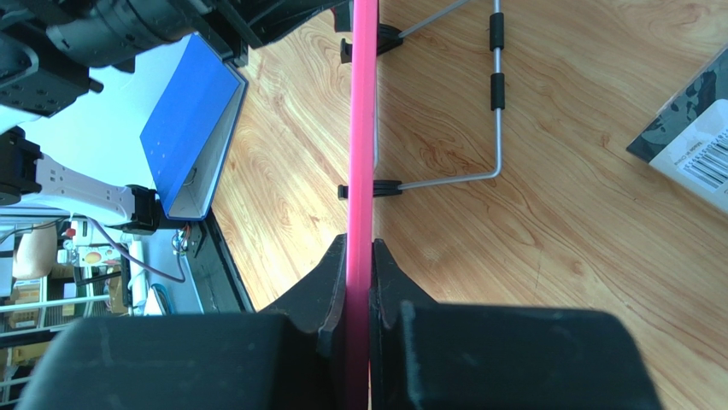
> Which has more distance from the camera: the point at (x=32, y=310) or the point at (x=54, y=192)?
The point at (x=32, y=310)
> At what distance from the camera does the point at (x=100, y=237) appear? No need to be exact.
About 110 centimeters
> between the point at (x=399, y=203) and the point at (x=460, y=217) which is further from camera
The point at (x=399, y=203)
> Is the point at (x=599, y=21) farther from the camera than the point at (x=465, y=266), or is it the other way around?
The point at (x=465, y=266)
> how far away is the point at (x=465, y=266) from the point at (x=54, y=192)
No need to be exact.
About 54 centimeters
